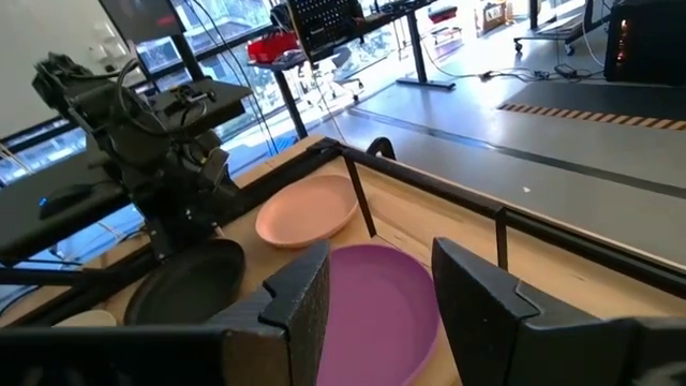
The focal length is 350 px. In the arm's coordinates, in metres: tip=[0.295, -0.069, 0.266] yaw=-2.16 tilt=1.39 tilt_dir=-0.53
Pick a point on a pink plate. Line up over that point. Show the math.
Pink plate: pixel (382, 327)
Going straight down, the gripper lands: below the image
Offset right in the image ≈ -0.049 m
Offset up in the image ≈ 0.149 m
Image right, in the arm's axes = (cos(yaw), sin(yaw)) = (cos(-2.16), sin(-2.16)) = (-0.556, -0.831)
Image up, in the arm's axes = (-sin(yaw), cos(yaw)) = (0.831, -0.556)
Move = offset right · image right + offset up · image up = -0.049 · (-0.556, -0.831) + 0.149 · (0.831, -0.556) = (0.151, -0.042) m
Goal = tip + move = (0.295, -0.069) + (0.151, -0.042) = (0.446, -0.111) m
Distance to move = √(0.151² + (-0.042)²) = 0.157 m
Lined up to begin with (within 0.02 m)? 0.157 ≥ 0.02, so no
